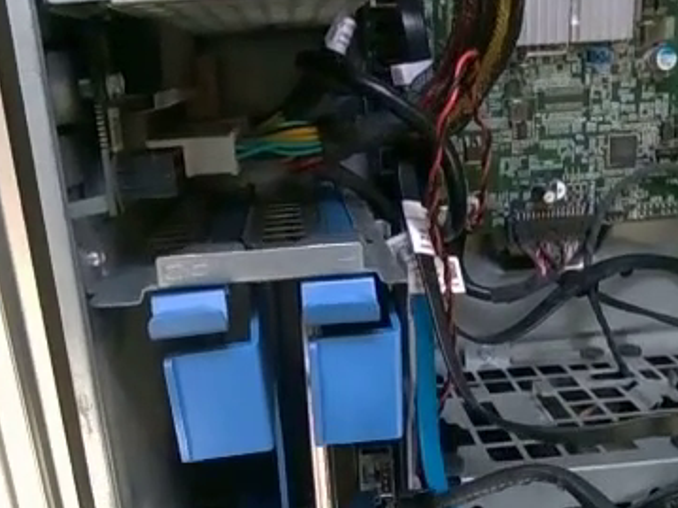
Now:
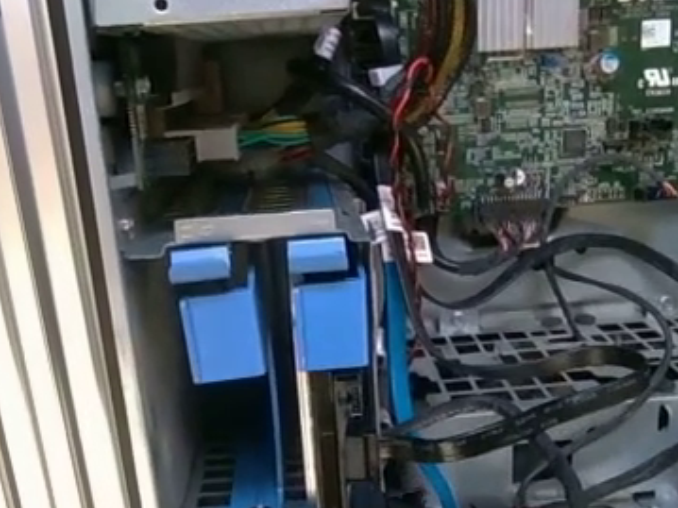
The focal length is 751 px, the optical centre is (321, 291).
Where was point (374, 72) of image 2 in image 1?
[398, 69]
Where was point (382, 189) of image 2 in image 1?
[408, 205]
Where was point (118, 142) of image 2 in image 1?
[84, 156]
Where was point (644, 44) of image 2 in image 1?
out of view
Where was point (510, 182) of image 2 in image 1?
[550, 196]
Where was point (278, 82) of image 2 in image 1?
[285, 80]
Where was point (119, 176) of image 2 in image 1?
[86, 200]
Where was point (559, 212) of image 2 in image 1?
[605, 230]
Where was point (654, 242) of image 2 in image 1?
out of view
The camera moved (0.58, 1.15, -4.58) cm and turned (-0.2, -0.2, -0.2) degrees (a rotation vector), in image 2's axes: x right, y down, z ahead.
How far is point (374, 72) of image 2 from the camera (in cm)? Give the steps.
Same point in image 1: (398, 69)
Lens distortion: small
With the camera's turn undone = (398, 69) rotated by (0.2, 0.2, 0.2) degrees = (402, 66)
Disparity in x = 402 − 374 = 28 px
Pixels from centre = 402 − 321 = 81 px
Depth = (focal length × move right − pixels from centre × move ahead) / disparity = (751 × 0.58 − 81 × (-4.58)) / 28 = (435.58 − (-370.98)) / 28 = 806.56 / 28 = 28.8 cm
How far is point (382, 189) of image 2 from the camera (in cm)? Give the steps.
Same point in image 1: (408, 205)
Lens distortion: small
With the camera's turn undone = (408, 205) rotated by (0.2, 0.2, 0.2) degrees = (411, 203)
Disparity in x = 411 − 382 = 29 px
Pixels from centre = 411 − 321 = 90 px
Depth = (focal length × move right − pixels from centre × move ahead) / disparity = (751 × 0.58 − 90 × (-4.58)) / 29 = (435.58 − (-412.2)) / 29 = 847.78 / 29 = 29.2 cm
